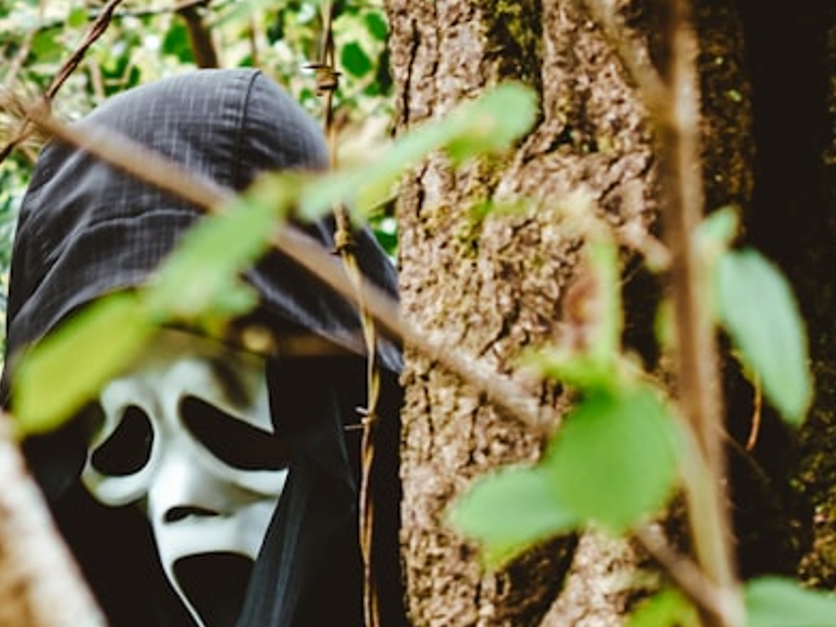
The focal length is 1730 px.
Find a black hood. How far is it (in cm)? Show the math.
Location: (146, 221)
Endpoints: (18, 225), (364, 230)
Apparent size = √((364 − 18)² + (230 − 225)²) = 346 px
Actual size ≈ 25.1 cm
Distance from the camera = focal length × actual size ÷ apparent size = 1730 × 25.1 ÷ 346 = 125.5 cm
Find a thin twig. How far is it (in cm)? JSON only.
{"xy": [283, 247], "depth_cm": 54.3}
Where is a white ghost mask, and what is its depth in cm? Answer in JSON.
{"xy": [195, 469], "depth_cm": 122.3}
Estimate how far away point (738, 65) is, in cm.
86.6
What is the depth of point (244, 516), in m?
1.240
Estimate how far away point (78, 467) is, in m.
1.285
